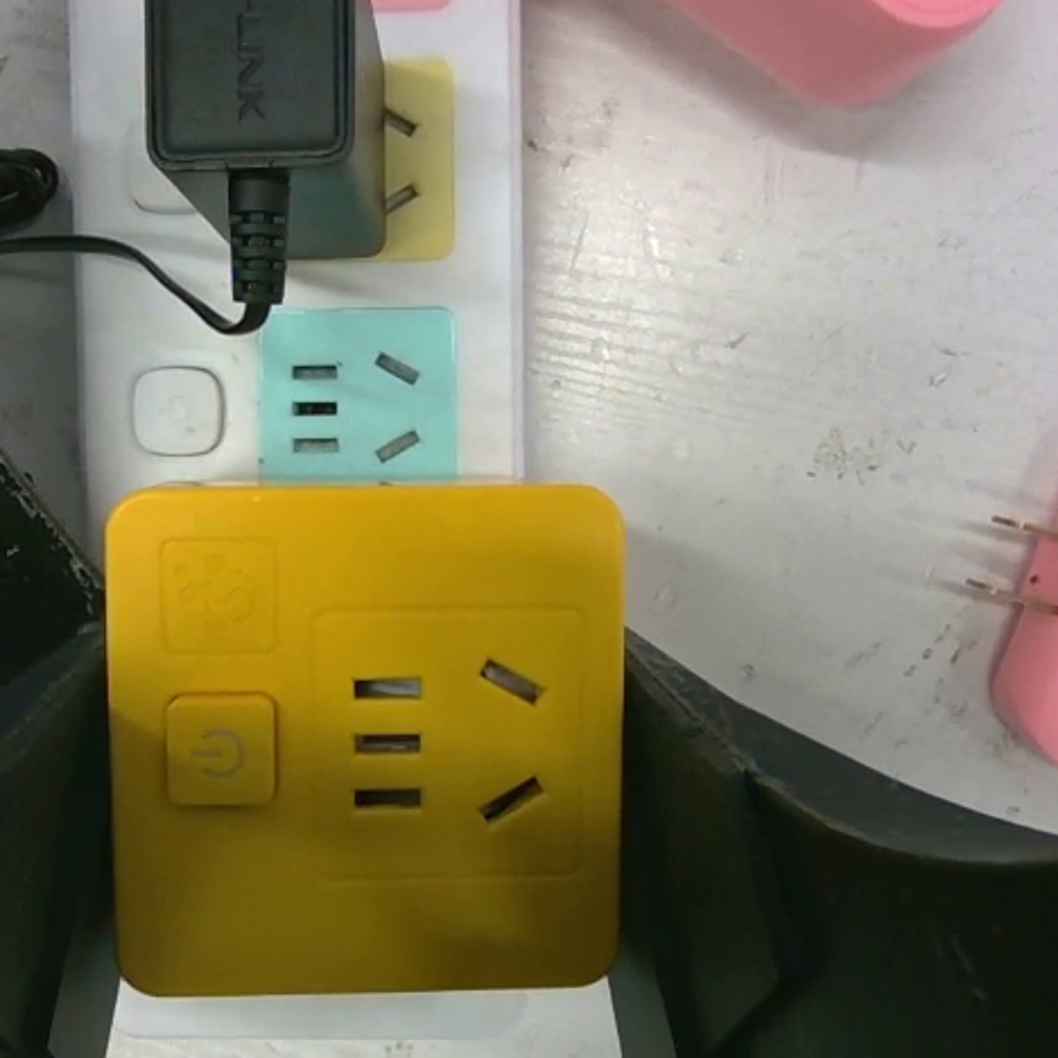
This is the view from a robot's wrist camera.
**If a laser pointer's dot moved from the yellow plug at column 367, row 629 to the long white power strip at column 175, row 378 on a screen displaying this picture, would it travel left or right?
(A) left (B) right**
A

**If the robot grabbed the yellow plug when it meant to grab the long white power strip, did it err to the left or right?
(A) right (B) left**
A

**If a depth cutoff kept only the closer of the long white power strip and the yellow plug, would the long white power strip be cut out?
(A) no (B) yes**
B

